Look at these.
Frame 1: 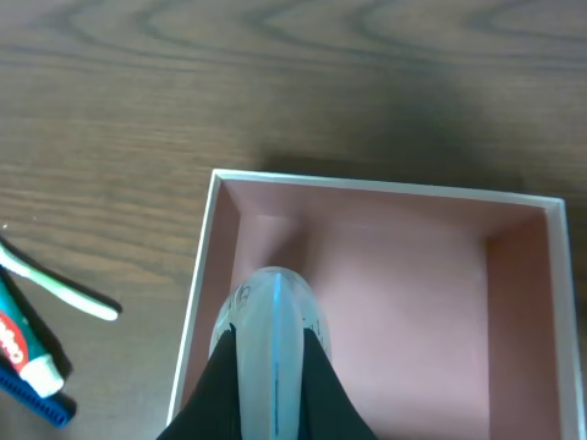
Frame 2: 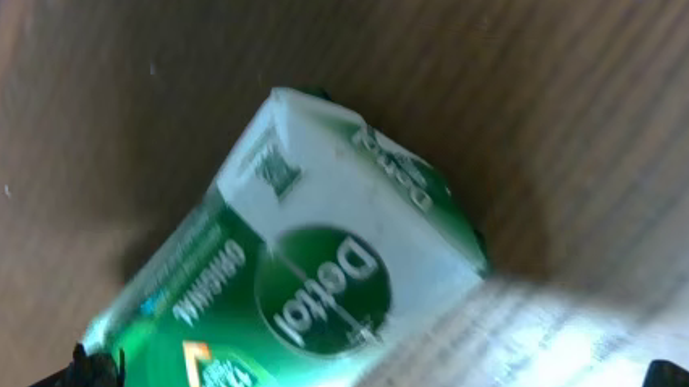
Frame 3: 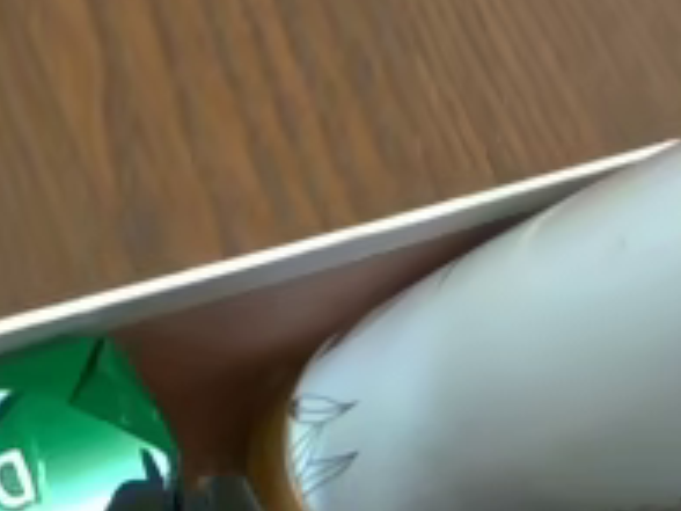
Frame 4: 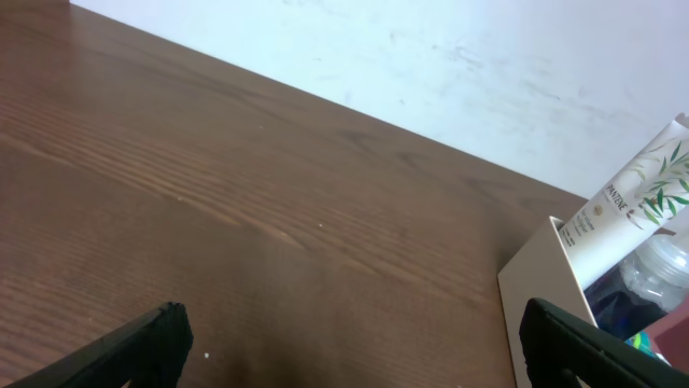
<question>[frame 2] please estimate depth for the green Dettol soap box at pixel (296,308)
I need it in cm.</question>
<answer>Maybe 10.5 cm.</answer>
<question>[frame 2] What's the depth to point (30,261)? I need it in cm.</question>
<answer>Depth: 16.0 cm.</answer>
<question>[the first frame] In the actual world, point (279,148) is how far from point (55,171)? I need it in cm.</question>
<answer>Roughly 19.5 cm in a straight line.</answer>
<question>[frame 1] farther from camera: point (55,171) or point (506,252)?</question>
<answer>Point (55,171), by depth.</answer>
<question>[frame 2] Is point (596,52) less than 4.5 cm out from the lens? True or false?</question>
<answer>false</answer>
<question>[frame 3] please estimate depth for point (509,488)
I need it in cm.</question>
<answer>I'd estimate 14.7 cm.</answer>
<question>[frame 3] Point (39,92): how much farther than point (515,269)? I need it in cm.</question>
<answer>Approximately 9.9 cm.</answer>
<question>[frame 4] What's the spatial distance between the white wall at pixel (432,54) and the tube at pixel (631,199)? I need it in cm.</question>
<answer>They're about 36.4 cm apart.</answer>
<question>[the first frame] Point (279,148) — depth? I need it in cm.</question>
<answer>About 32.9 cm from the camera.</answer>
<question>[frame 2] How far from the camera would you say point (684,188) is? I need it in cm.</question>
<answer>10.8 cm or so.</answer>
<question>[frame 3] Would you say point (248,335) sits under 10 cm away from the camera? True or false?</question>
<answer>false</answer>
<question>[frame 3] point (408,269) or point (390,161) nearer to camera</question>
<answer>That would be point (408,269).</answer>
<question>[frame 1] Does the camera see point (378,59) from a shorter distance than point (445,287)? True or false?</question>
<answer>false</answer>
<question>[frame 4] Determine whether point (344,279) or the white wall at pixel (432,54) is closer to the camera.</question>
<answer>Point (344,279) is closer.</answer>
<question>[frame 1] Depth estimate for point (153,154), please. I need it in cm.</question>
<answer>Somewhere near 33.1 cm.</answer>
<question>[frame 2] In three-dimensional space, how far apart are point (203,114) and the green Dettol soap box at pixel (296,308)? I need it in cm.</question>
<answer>About 5.9 cm apart.</answer>
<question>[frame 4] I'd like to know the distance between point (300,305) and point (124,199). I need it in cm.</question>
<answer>Roughly 18.0 cm.</answer>
